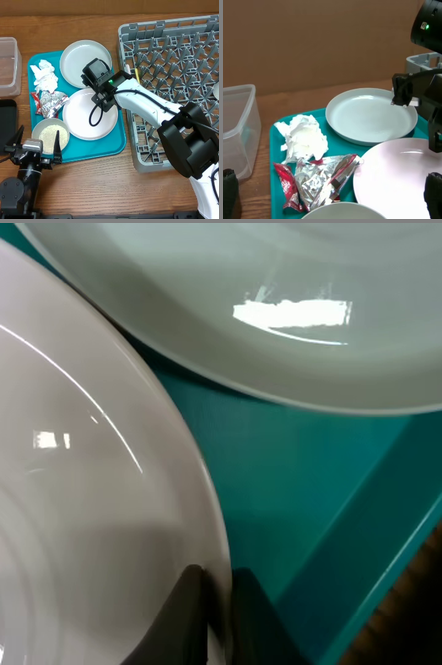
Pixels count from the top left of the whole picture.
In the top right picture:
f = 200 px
Measured against the claw, the crumpled napkin @ (302, 139) lies left.
The fingertips would come level with the red-and-silver wrapper @ (316, 182) after a forward move of 13 centimeters.
Measured at the fingertips, my distance to the grey-blue plate @ (371, 115) is 36 centimeters.
For a straight-on approach to the red-and-silver wrapper @ (316, 182), shift the end effector 2 centimeters to the left and 13 centimeters down.
Depth-wise, along the approach, the crumpled napkin @ (302, 139) lies in front of the fingers by 20 centimeters.
